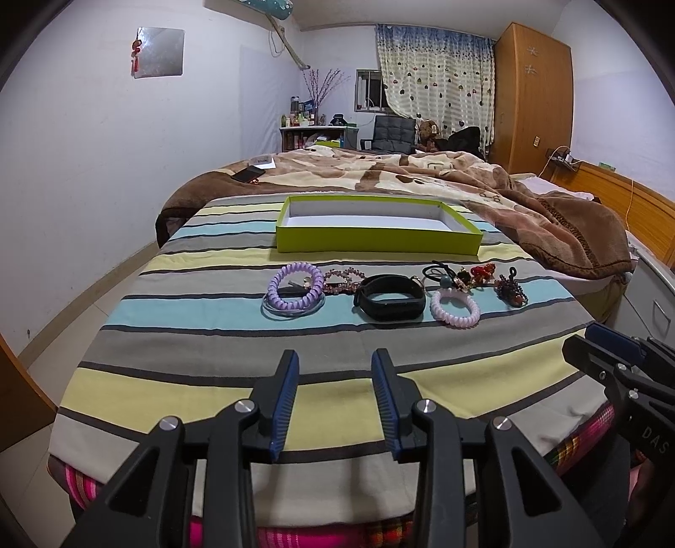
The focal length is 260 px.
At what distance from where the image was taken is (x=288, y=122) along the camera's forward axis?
2.324m

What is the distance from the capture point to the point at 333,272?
0.861 feet

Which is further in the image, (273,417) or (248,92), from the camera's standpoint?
(248,92)

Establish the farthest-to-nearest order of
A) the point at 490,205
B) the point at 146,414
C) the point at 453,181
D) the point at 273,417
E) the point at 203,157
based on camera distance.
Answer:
the point at 203,157, the point at 453,181, the point at 490,205, the point at 146,414, the point at 273,417

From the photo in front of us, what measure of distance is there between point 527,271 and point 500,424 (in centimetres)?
33.1

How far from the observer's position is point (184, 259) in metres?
0.298

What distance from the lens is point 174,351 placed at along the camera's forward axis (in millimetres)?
174

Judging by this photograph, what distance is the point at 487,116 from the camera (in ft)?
5.978

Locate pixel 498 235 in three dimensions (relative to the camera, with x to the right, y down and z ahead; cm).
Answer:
(30.0, -9.9, 39.6)

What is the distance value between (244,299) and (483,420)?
0.727 ft

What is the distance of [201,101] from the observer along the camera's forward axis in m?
1.286

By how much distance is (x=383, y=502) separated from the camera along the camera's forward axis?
9.7cm

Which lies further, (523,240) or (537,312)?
(523,240)

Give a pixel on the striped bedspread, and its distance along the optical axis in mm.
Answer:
(211, 304), 227 mm

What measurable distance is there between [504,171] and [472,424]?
1.594 meters

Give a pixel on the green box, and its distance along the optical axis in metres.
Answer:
[376,243], 0.312 metres

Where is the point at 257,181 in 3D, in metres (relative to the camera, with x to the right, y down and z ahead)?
(-0.282, -0.402, 0.877)

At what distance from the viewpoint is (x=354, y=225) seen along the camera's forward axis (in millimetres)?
388

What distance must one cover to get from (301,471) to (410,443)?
8.0 cm
